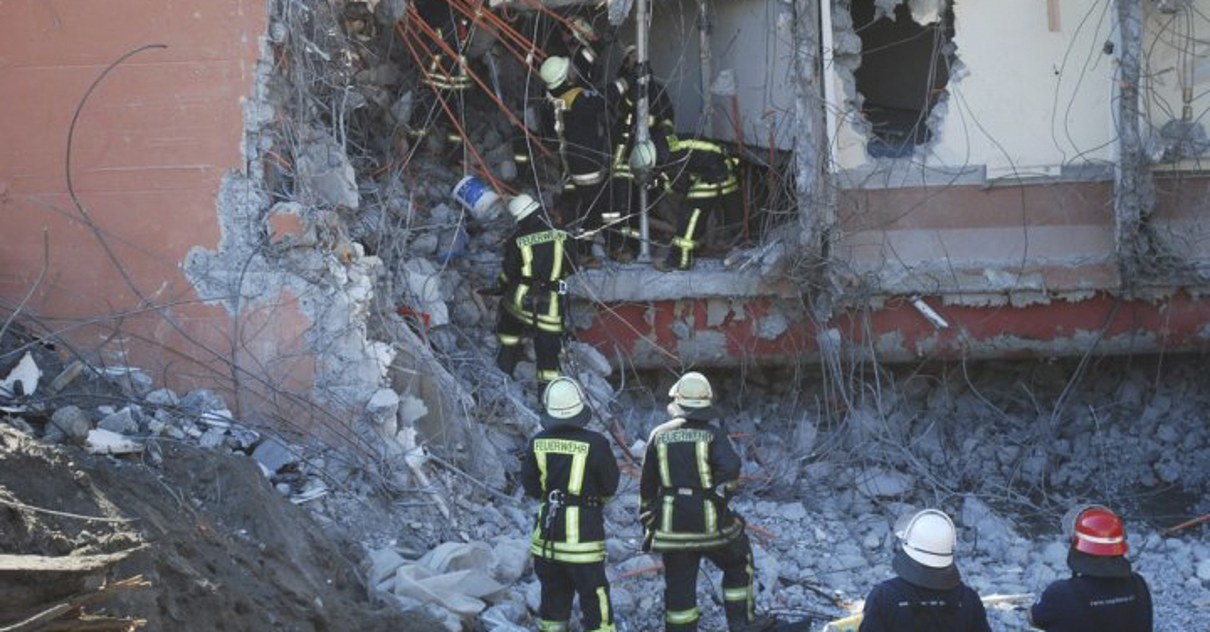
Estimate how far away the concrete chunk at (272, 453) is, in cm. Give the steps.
Endpoints: (263, 440), (295, 465)
Actual size ≈ 20.4 cm
Apparent size = sqrt((295 - 263)^2 + (465 - 440)^2) = 41 px
Focal length ≈ 3220 px
Distance from the camera = focal length * actual size / apparent size = 3220 * 20.4 / 41 = 1602.1 cm
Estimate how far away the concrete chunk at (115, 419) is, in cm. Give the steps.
Endpoints: (97, 425), (138, 425)
Actual size ≈ 19.3 cm
Apparent size = 138 - 97 = 41 px
Distance from the camera = focal length * actual size / apparent size = 3220 * 19.3 / 41 = 1515.8 cm
